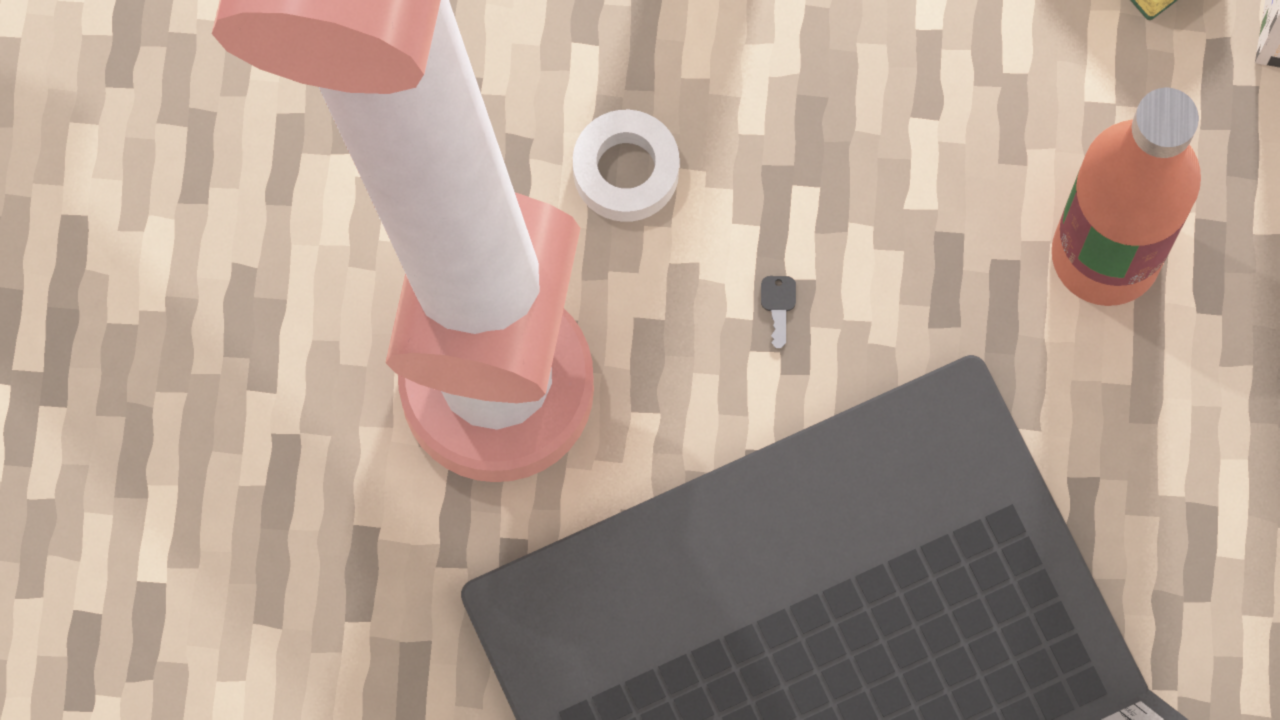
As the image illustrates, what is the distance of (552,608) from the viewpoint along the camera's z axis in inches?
74.84

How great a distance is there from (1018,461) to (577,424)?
0.234 metres

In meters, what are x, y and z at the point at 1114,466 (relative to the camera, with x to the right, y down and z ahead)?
(0.252, 0.057, 1.933)

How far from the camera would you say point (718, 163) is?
1.975 meters

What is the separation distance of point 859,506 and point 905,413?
0.185 feet

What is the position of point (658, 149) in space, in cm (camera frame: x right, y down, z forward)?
(1.0, -11.3, 195.7)

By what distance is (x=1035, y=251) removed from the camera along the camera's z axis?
196.3 centimetres

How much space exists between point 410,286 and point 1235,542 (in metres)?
0.481

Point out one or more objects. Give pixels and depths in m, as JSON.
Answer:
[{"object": "key", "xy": [778, 304], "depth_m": 1.952}, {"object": "bottle", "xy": [1129, 201], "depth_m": 1.803}]

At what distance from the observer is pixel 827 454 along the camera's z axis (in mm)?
1922

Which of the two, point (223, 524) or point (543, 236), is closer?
point (543, 236)

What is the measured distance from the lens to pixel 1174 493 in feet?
6.329

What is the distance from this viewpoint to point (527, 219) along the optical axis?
5.689ft

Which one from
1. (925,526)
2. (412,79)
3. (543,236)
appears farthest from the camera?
(925,526)

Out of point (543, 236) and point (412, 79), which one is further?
point (543, 236)

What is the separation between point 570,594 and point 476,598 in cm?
4.9

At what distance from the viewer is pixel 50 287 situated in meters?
1.957

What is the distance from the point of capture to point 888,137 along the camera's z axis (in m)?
1.979
